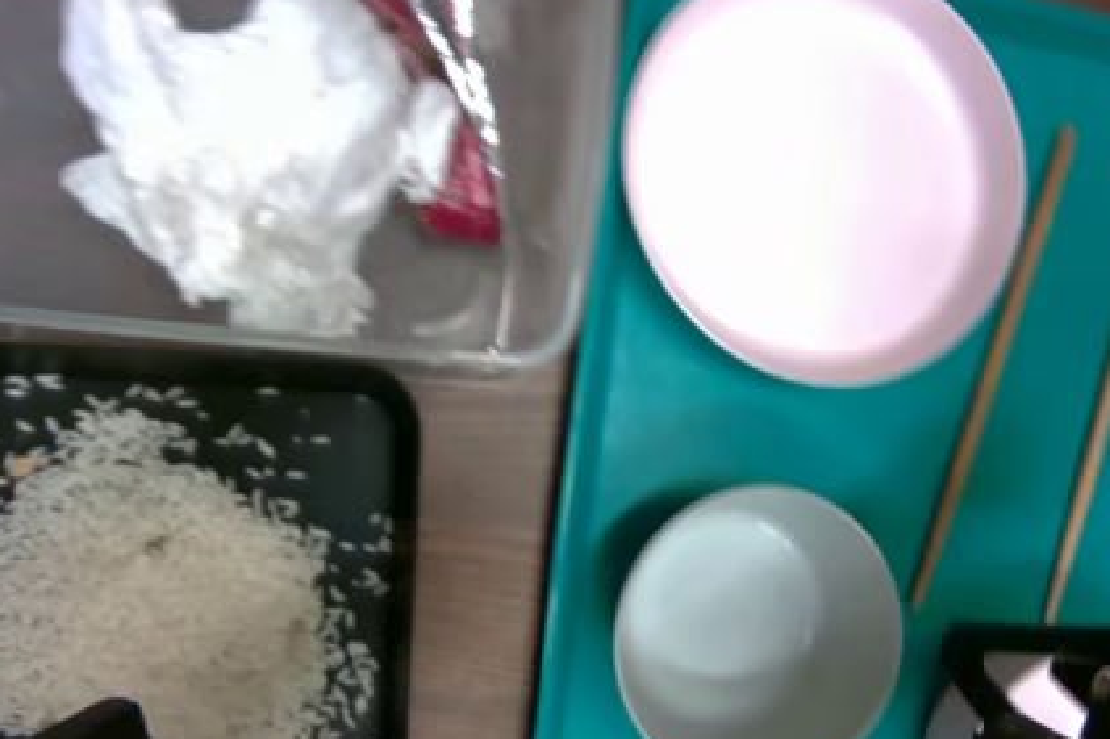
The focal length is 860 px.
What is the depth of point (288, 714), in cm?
34.6
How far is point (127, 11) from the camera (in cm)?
30.3
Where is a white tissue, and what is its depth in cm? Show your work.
Location: (266, 119)
Opposite edges: (103, 152), (448, 152)
Span in pixels = 448 − 103 = 345 px
True span ≈ 12.4 cm
Distance = focal length × true span ÷ span in pixels = 860 × 12.4 ÷ 345 = 30.9 cm
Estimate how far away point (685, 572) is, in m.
0.37
